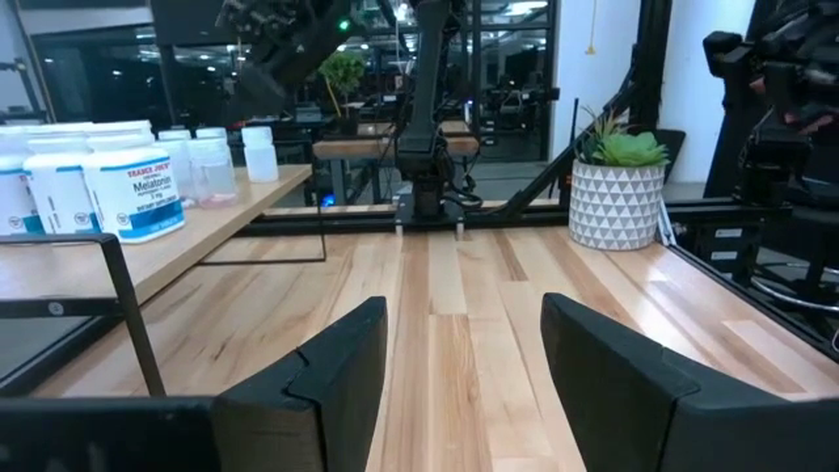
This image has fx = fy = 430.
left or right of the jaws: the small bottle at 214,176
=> left
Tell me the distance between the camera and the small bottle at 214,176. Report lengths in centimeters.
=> approximately 39.3 centimetres
